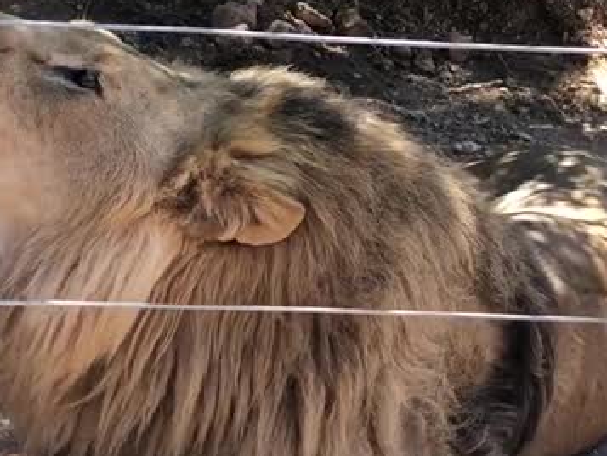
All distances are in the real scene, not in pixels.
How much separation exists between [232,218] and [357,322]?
10.3 inches

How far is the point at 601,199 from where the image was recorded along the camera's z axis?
3.56m

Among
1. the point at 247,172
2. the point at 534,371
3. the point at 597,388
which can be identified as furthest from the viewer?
the point at 597,388

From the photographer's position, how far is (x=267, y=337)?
213 cm

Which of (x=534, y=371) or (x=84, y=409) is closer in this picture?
(x=84, y=409)

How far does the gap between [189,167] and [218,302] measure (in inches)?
7.9

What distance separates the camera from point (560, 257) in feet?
9.95

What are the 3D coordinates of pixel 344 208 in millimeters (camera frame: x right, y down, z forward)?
(60, -29, 2122)

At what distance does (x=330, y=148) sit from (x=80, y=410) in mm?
546

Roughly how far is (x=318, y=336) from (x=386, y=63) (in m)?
3.33

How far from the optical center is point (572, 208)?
11.3 feet

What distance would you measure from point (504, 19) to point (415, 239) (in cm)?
377

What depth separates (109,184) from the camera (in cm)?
210

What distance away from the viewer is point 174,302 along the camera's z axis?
2.11m

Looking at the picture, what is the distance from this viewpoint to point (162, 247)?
6.91ft

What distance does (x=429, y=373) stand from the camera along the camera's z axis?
90.5 inches

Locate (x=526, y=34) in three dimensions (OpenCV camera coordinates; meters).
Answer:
(0.90, -0.78, 5.84)

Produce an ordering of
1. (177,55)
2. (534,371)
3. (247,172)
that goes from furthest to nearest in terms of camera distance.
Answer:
(177,55)
(534,371)
(247,172)

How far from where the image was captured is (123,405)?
7.02ft

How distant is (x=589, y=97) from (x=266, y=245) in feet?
12.2

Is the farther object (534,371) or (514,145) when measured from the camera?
(514,145)

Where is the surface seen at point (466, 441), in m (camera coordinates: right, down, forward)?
(0.28, 0.37, 2.49)

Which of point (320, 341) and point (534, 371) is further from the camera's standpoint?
point (534, 371)
